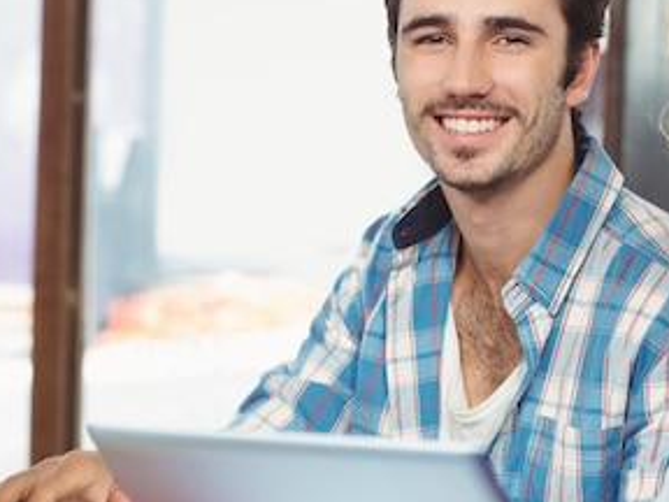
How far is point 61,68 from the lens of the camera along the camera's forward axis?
152 inches

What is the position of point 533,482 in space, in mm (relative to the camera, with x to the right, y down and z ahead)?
(200, 232, 1820)

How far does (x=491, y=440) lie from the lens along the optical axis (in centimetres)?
189

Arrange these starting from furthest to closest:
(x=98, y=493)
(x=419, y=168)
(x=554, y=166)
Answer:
(x=419, y=168) > (x=554, y=166) > (x=98, y=493)

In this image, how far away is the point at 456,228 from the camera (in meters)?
2.12

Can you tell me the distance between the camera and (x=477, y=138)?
2064 millimetres

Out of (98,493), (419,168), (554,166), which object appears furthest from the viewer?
(419,168)

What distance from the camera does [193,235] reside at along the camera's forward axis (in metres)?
3.91

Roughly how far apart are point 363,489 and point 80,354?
2957 mm

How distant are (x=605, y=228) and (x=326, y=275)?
1963mm

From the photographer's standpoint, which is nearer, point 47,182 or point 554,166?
point 554,166

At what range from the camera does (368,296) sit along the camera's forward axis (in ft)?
6.93

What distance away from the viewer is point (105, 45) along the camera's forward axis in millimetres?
3900

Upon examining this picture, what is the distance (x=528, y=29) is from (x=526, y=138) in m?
0.13

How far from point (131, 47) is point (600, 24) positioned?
185 centimetres

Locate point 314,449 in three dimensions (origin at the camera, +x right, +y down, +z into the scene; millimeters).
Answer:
(-11, 110, 1006)

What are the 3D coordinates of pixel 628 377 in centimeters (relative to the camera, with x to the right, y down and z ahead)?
(29, 13, 180)

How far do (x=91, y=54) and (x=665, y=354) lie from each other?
2.31 metres

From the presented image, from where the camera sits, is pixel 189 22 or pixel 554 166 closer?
pixel 554 166

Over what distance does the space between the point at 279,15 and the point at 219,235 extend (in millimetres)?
483

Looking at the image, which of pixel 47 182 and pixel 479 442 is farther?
pixel 47 182

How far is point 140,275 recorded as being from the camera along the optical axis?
12.9 ft

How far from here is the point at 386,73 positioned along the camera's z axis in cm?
379
